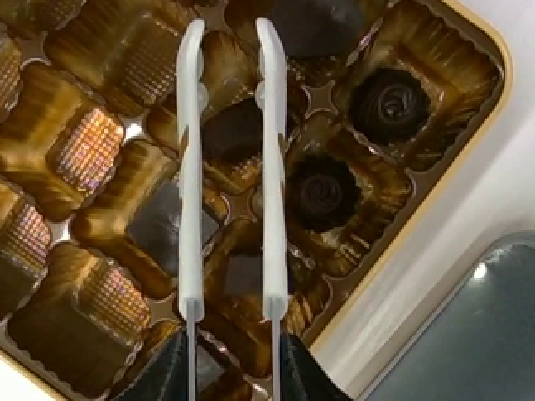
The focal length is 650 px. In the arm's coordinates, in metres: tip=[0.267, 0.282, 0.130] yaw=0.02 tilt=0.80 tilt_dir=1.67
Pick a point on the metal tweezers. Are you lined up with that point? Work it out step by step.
Metal tweezers: at (275, 226)
Where the gripper would land if lowered vertically: (255, 303)
Offset right in the image ≈ 0.010 m
Offset up in the image ≈ 0.028 m
Image right, in the arm's axes = (cos(yaw), sin(yaw)) = (cos(0.02), sin(0.02)) = (1.000, 0.020)
Image up, in the arm's axes = (-sin(yaw), cos(yaw)) = (-0.020, 1.000)
Move = offset right × image right + offset up × image up = 0.010 × (1.000, 0.020) + 0.028 × (-0.020, 1.000) = (0.009, 0.028) m
New position = tip + move = (0.267, 0.282) + (0.009, 0.028) = (0.276, 0.310) m
Length of the move = √(0.009² + 0.028²) = 0.029 m
Lined up (within 0.02 m)? 0.029 ≥ 0.02, so no
